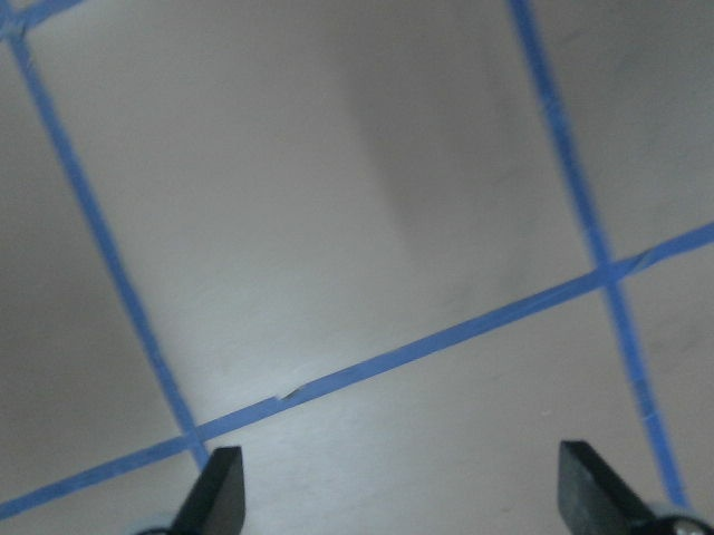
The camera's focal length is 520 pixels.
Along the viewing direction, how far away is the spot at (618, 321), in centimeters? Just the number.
28.2
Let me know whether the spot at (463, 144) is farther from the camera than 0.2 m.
Yes.
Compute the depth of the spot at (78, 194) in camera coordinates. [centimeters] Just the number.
28.0
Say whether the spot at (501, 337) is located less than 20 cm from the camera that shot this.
No.
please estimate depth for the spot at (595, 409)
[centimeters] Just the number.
29.0
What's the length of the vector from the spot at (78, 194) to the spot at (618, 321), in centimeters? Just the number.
30.0
